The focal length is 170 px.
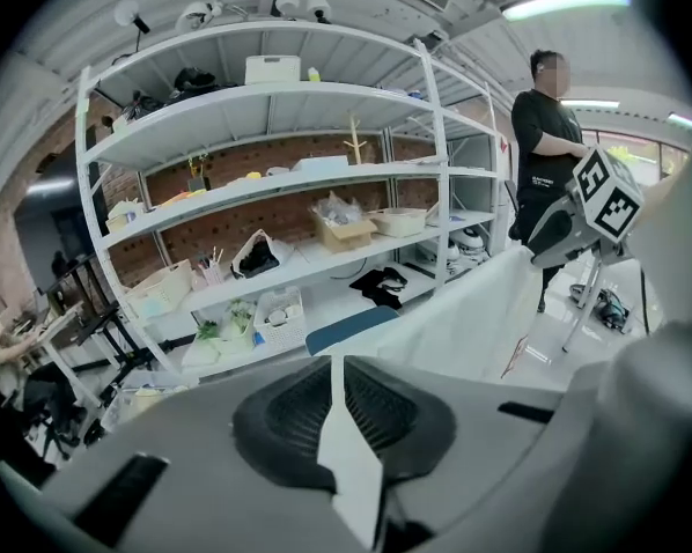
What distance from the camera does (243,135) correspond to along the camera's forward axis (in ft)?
2.813

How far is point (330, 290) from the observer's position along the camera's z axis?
1.405m

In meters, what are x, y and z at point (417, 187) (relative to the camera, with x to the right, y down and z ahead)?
(0.781, -0.960, 1.713)

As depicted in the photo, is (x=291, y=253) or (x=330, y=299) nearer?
(x=291, y=253)

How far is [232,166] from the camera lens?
970mm

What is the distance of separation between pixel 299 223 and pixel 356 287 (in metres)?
0.694

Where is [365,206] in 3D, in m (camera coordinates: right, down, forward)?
(0.179, -0.648, 1.545)

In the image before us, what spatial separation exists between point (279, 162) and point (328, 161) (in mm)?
627

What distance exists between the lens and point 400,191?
1643 mm

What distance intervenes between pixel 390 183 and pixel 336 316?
4.162ft

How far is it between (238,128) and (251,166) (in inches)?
12.04

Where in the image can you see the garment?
(478, 312)

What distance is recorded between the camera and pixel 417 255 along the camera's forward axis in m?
1.665

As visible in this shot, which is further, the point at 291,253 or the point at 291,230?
the point at 291,230

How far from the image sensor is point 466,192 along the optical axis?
1.715 m

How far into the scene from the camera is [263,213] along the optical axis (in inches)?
47.08

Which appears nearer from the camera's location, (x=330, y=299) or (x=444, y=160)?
(x=444, y=160)

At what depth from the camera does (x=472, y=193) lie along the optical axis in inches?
65.25
